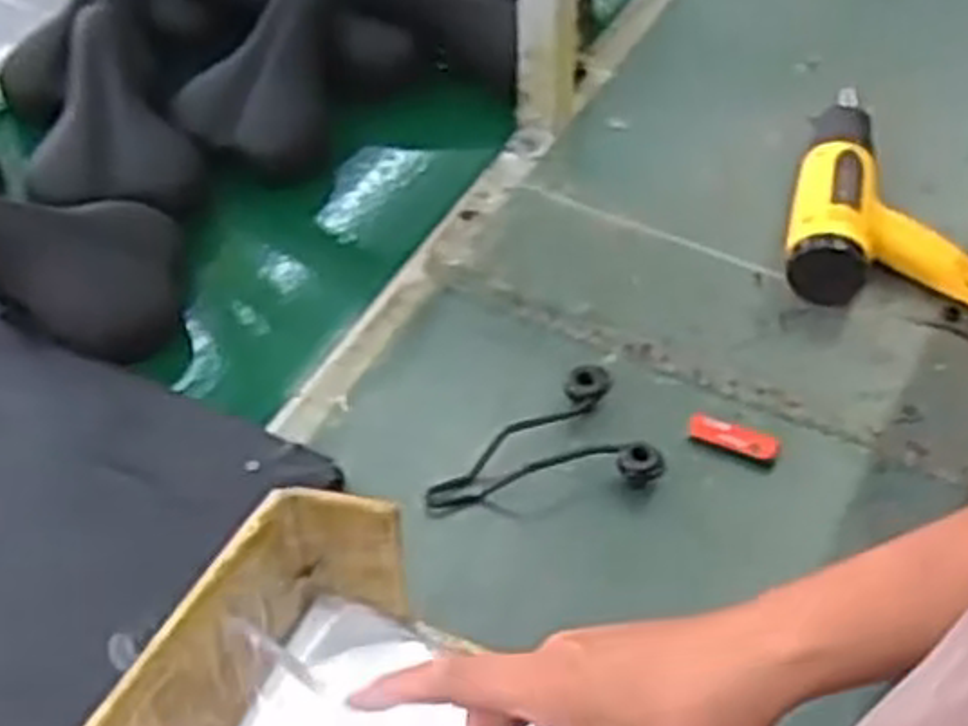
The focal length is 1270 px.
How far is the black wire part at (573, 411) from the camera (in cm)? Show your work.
Endpoints: (423, 496), (665, 465)
True size: about 19.4 cm
Size in pixels = sqrt((665 - 423)^2 + (496 - 465)^2) = 244 px
Distance = focal length * true size / size in pixels = 1270 * 19.4 / 244 = 101.0 cm
